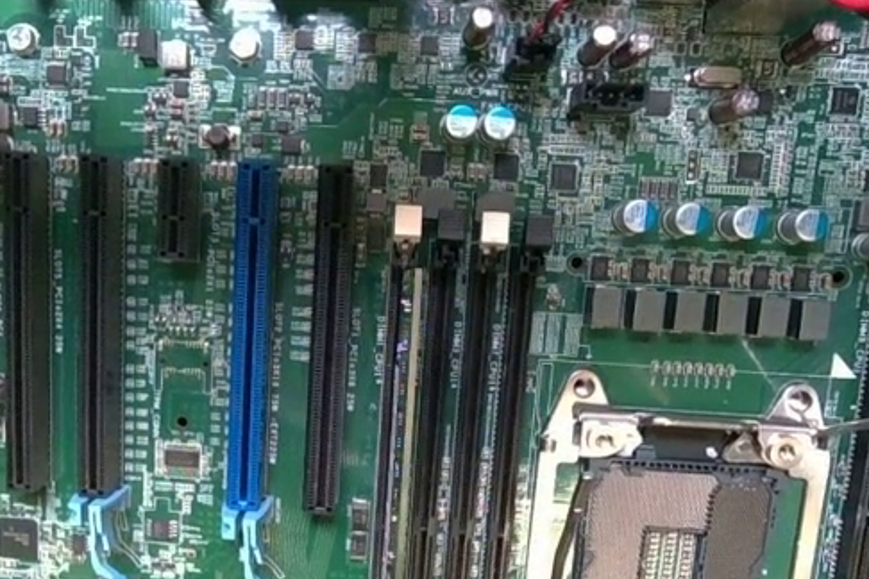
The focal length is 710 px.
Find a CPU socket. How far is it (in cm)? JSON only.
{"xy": [669, 549], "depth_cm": 19.0}
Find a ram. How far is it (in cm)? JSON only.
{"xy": [401, 456], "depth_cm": 19.2}
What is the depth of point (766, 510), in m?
0.186
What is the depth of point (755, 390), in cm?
18.4
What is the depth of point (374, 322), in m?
0.188
